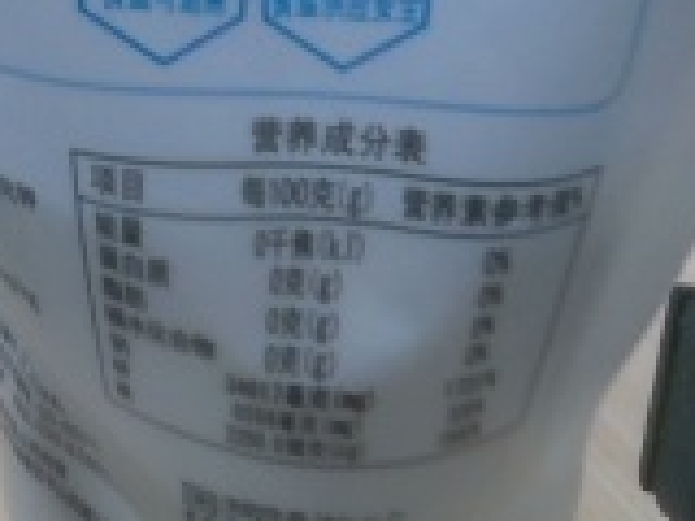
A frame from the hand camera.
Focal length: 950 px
true distance the surface at column 375, row 392 to the pouch at column 301, row 293: 0.010 m
true distance the surface at column 358, row 332 to the surface at column 523, row 167: 0.017 m
true distance the surface at column 219, row 19 to the surface at column 514, row 358: 0.036 m
true distance the surface at column 571, row 245 to the surface at column 201, row 479: 0.038 m
depth of the surface at column 201, row 479: 0.084 m
distance camera to the pouch at column 301, row 293: 0.072 m
the surface at column 514, row 358 distance to camera: 0.079 m
camera depth of the surface at column 358, row 332: 0.073 m
